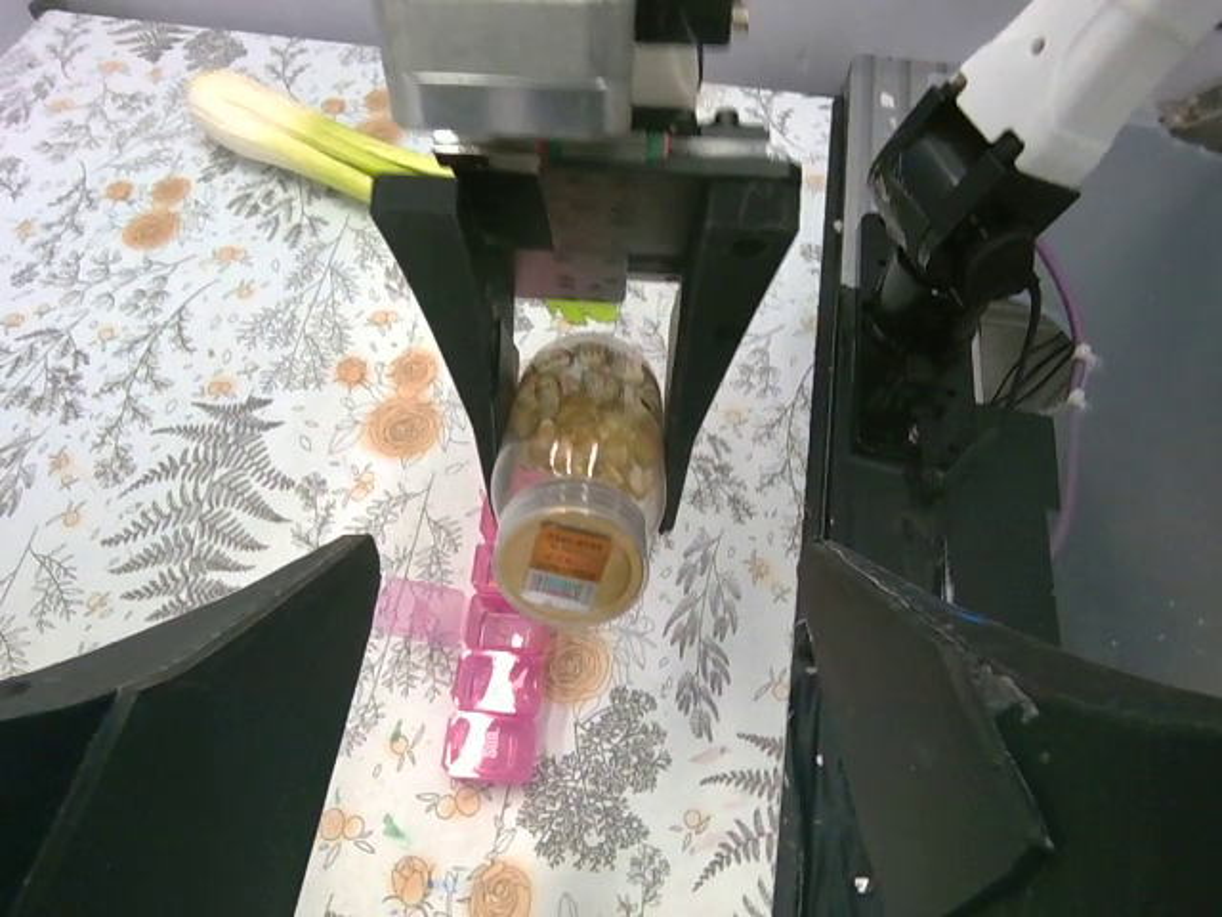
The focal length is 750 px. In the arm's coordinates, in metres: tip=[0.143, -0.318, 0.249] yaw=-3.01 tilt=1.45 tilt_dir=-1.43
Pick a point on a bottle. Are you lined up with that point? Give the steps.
Bottle: pixel (573, 478)
Where the gripper would land if lowered vertically: (596, 776)
Offset right in the picture ≈ -0.005 m
Offset up in the picture ≈ 0.038 m
Picture right, in the arm's axes = (cos(yaw), sin(yaw)) = (cos(-3.01), sin(-3.01)) = (-0.991, -0.131)
Picture up, in the arm's axes = (-sin(yaw), cos(yaw)) = (0.131, -0.991)
Move = offset right × picture right + offset up × picture up = -0.005 × (-0.991, -0.131) + 0.038 × (0.131, -0.991) = (0.010, -0.037) m
New position = tip + move = (0.143, -0.318) + (0.010, -0.037) = (0.153, -0.355) m
Distance to move = √(0.010² + (-0.037)²) = 0.038 m
Lined up (within 0.02 m)? 0.038 ≥ 0.02, so no
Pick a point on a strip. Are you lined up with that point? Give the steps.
Strip: pixel (495, 669)
Where the gripper would land if lowered vertically: (596, 776)
Offset right in the picture ≈ -0.047 m
Offset up in the picture ≈ 0.042 m
Picture right, in the arm's axes = (cos(yaw), sin(yaw)) = (cos(-3.01), sin(-3.01)) = (-0.991, -0.131)
Picture up, in the arm's axes = (-sin(yaw), cos(yaw)) = (0.131, -0.991)
Move = offset right × picture right + offset up × picture up = -0.047 × (-0.991, -0.131) + 0.042 × (0.131, -0.991) = (0.052, -0.035) m
New position = tip + move = (0.143, -0.318) + (0.052, -0.035) = (0.195, -0.353) m
Distance to move = √(0.052² + (-0.035)²) = 0.063 m
Lined up (within 0.02 m)? 0.063 ≥ 0.02, so no
